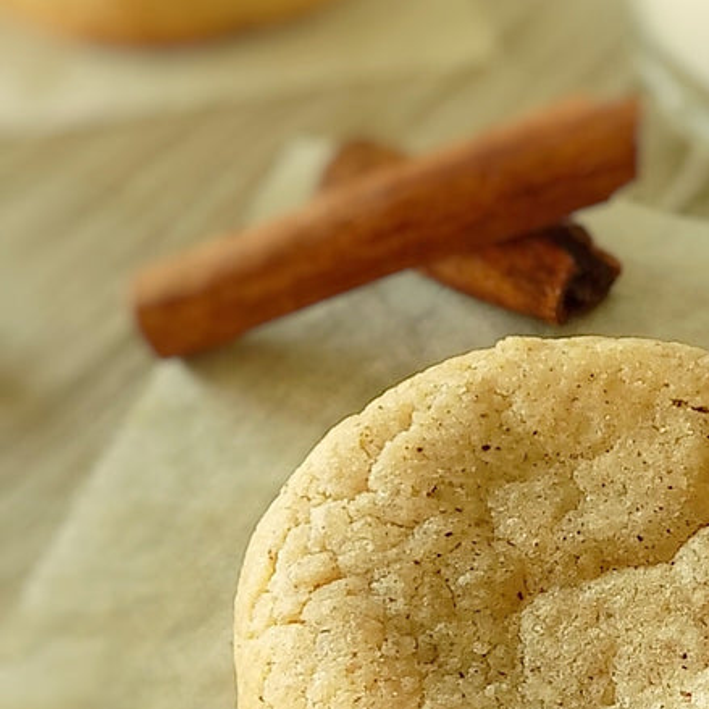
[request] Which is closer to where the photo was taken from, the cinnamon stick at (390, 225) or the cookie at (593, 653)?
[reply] the cookie
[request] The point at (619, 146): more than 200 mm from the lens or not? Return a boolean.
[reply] true
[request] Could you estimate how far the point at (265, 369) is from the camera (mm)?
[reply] around 277 mm
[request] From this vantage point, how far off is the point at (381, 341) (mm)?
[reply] around 268 mm
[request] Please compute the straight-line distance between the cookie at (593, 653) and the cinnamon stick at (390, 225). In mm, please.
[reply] around 69 mm
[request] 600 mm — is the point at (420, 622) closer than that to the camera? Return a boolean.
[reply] true
